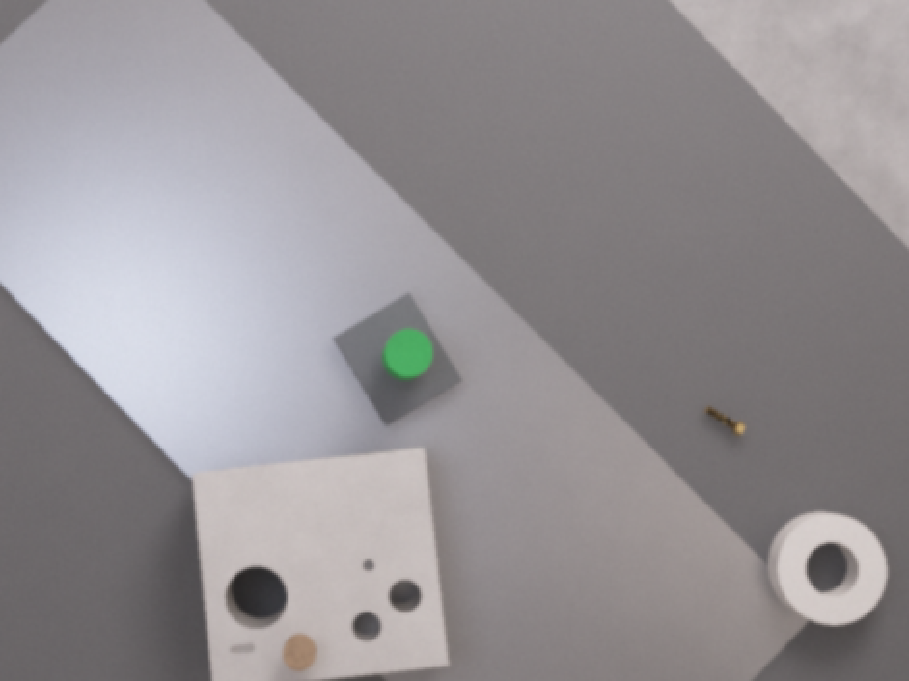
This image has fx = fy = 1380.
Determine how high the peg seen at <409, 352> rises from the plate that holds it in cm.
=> 5 centimeters
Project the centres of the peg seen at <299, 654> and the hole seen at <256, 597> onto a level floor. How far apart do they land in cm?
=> 4 centimeters
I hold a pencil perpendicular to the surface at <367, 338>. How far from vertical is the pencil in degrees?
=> 0 degrees
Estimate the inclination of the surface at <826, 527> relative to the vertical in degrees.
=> 90 degrees
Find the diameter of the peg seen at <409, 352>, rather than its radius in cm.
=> 3 centimeters
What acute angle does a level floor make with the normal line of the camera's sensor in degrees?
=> 84 degrees
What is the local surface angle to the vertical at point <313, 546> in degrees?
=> 90 degrees
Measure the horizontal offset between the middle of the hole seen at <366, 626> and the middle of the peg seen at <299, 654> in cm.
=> 4 centimeters
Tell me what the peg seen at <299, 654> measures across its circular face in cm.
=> 2 centimeters
